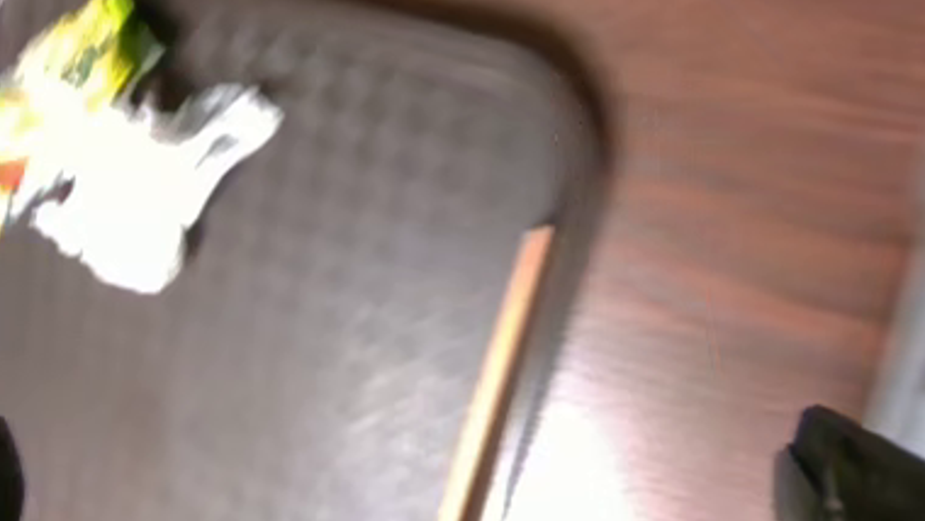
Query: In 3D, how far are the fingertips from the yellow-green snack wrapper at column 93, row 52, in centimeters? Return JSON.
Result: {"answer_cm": 28.9}
